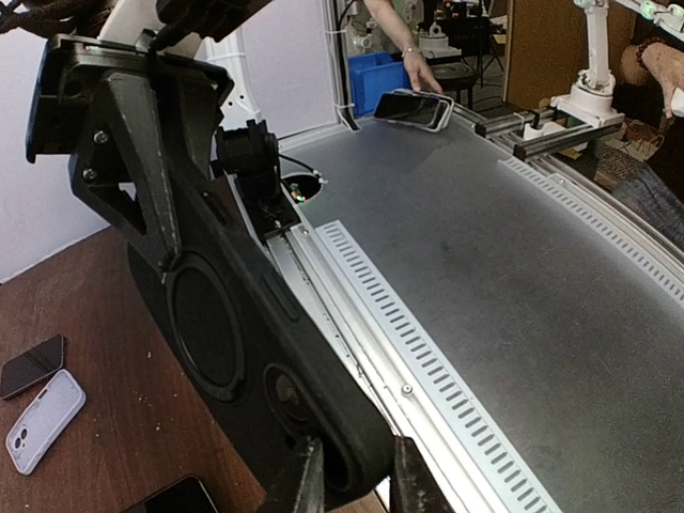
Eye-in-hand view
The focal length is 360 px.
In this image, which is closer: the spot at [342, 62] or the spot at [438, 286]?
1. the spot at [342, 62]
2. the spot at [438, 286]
2
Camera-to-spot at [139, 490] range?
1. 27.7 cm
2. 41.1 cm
1
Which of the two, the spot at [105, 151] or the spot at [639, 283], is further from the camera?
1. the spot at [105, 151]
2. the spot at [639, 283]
2
